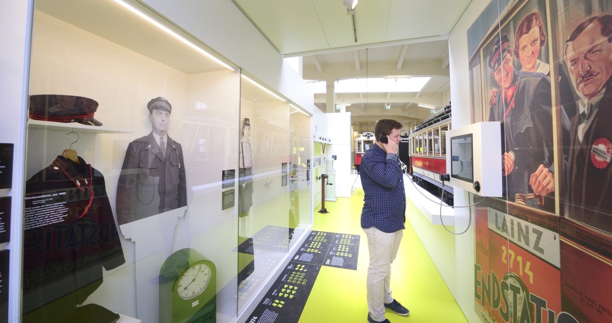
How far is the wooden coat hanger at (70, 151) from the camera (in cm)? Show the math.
Edge pixels: (72, 129), (73, 161)
True span ~ 17.1 cm
Span in the image = sqrt((73 - 72)**2 + (161 - 129)**2) = 32 px
Focal length ~ 210 px
Depth = focal length * true span / span in the image = 210 * 17.1 / 32 = 112.2 cm
